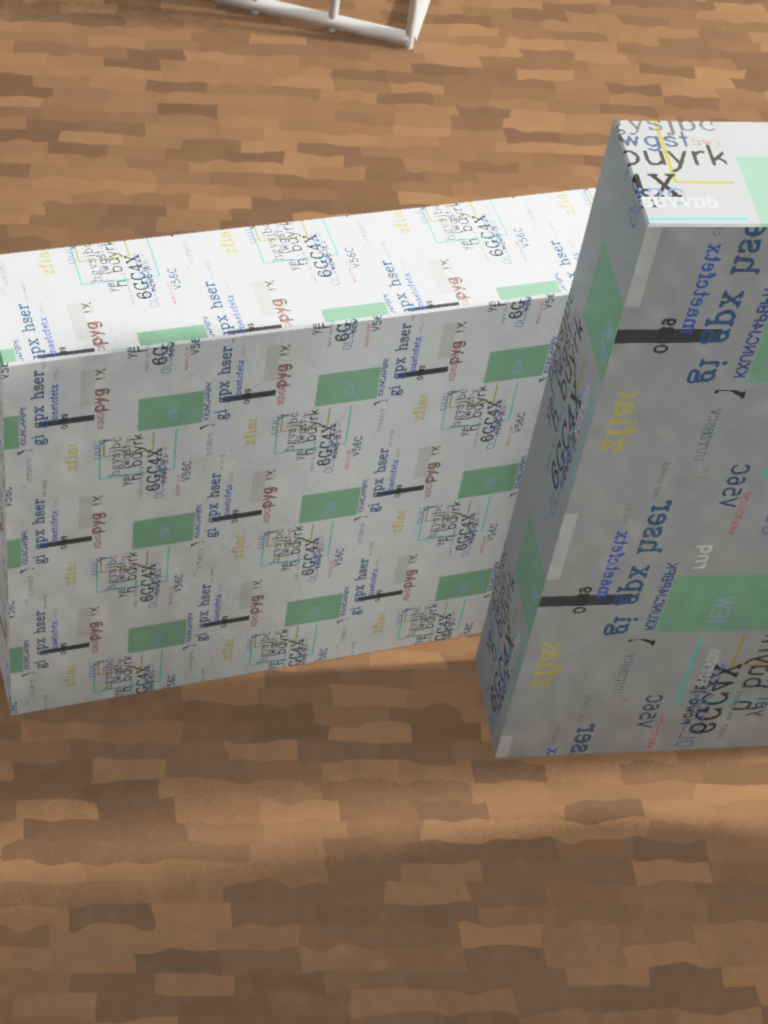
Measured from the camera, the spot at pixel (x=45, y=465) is 73 centimeters away.
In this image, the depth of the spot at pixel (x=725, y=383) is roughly 69 centimeters.
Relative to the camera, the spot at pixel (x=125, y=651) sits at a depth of 83 centimeters.
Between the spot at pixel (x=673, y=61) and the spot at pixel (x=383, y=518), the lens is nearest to the spot at pixel (x=383, y=518).
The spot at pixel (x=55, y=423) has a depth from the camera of 71 centimeters.
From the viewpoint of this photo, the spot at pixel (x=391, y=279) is 74 centimeters away.
